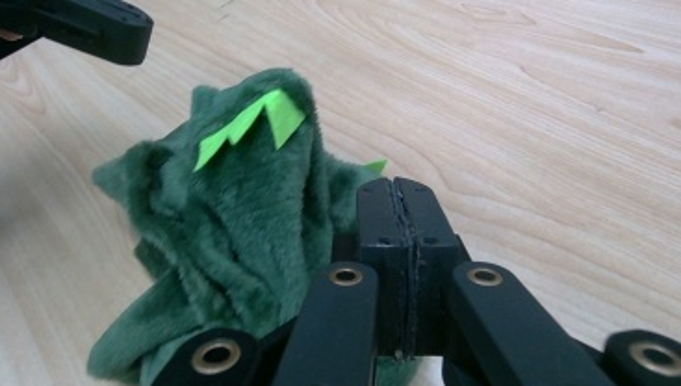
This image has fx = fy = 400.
**Question:** Tell me the distance from the viewpoint to the point at (x=290, y=373). In mm, please.
**Answer:** It's 50 millimetres away.

**Question:** Of the two, the point at (x=462, y=80) and the point at (x=598, y=232), which one is farther back?
**Answer:** Farther: the point at (x=462, y=80)

**Question:** I'm trying to figure out if the point at (x=576, y=255) or the point at (x=628, y=134) is closer to the camera. Which?
**Answer:** The point at (x=576, y=255).

**Question:** how far away is the point at (x=357, y=95) from the camera in this shot
In mm, please.
**Answer:** Somewhere near 275 millimetres.

**Question:** depth from camera for the point at (x=598, y=13)
In mm, please.
**Answer:** Roughly 276 millimetres.

**Question:** Please estimate how far the point at (x=598, y=13) lies from the point at (x=357, y=95). In mm, please.
**Answer:** About 183 millimetres, straight-line.

